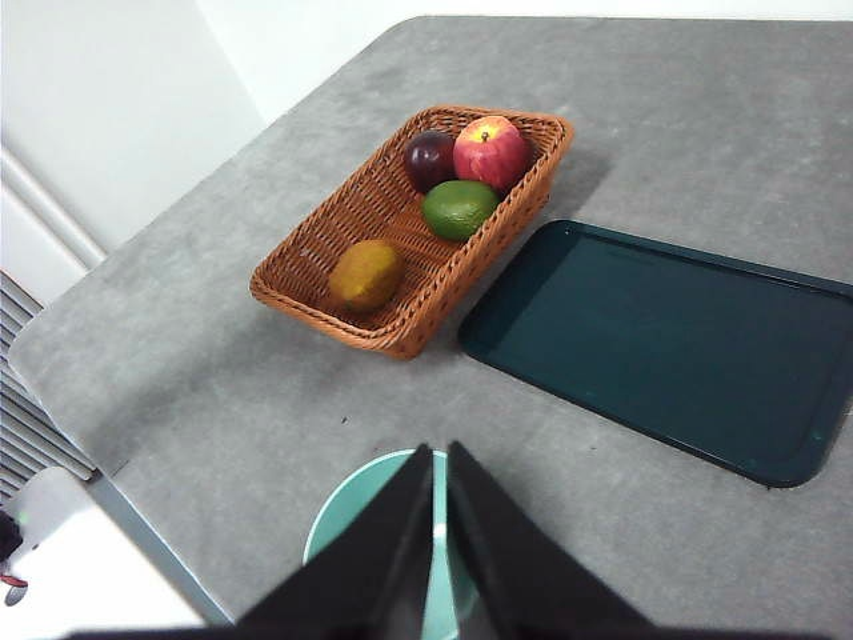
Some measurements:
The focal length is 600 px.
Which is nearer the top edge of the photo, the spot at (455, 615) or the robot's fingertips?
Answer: The robot's fingertips
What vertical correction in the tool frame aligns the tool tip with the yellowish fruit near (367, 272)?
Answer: 3.0 inches down
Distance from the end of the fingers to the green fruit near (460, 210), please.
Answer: 16.4 inches
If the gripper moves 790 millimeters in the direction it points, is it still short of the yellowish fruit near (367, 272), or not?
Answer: Nope
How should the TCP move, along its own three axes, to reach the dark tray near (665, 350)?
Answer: 6.4 inches to the right, 4.1 inches down, 11.4 inches forward
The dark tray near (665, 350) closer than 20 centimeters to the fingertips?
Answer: Nope
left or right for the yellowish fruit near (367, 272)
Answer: Left
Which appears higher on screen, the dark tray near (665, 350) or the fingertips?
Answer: The dark tray near (665, 350)
